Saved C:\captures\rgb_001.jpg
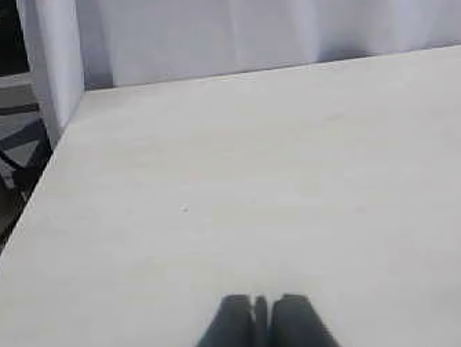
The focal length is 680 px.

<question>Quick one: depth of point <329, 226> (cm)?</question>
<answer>44.7 cm</answer>
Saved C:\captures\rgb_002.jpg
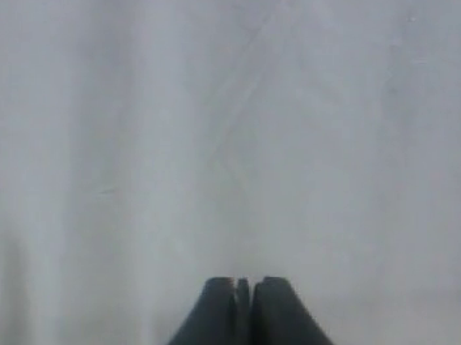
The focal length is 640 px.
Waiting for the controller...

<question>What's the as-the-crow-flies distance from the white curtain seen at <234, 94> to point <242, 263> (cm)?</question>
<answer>18.6 cm</answer>
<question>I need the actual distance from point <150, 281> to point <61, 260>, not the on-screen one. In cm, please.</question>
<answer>9.4 cm</answer>
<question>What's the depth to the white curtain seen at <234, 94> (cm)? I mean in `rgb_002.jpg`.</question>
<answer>63.7 cm</answer>
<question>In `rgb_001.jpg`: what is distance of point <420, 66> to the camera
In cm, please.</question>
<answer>63.5 cm</answer>
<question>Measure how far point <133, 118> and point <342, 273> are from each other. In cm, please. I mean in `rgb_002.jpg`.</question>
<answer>30.5 cm</answer>
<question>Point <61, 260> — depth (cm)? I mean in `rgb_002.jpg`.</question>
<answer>62.9 cm</answer>
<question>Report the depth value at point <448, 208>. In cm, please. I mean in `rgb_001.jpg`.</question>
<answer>44.0 cm</answer>
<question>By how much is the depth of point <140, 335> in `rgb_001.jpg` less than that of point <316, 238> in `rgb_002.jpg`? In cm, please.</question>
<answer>32.3 cm</answer>
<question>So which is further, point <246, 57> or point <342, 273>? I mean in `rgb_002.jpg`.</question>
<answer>Point <342, 273></answer>
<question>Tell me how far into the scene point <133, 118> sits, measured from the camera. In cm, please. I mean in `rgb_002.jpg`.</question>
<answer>61.6 cm</answer>
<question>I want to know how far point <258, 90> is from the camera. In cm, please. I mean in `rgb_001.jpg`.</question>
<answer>64.8 cm</answer>
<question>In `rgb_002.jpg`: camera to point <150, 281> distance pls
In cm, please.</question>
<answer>67.0 cm</answer>
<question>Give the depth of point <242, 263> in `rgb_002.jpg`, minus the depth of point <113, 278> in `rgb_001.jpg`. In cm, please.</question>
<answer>25.7 cm</answer>
